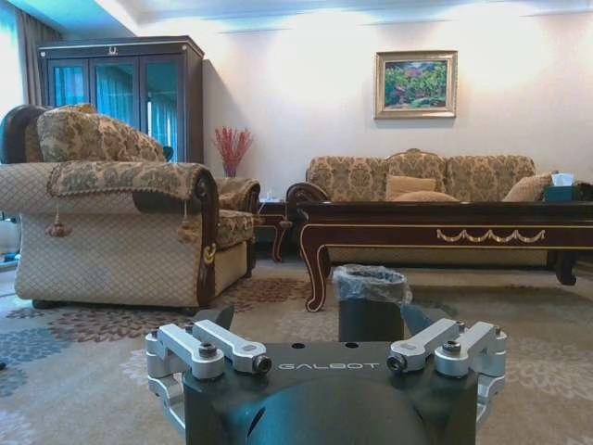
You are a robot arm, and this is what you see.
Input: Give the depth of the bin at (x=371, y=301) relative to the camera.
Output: That's 114 centimeters.
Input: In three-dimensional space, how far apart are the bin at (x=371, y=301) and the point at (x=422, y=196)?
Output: It comes to 197 centimeters.
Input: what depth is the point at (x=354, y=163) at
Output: 353 centimeters, roughly.
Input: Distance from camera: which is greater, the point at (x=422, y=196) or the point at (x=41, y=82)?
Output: The point at (x=41, y=82) is further.
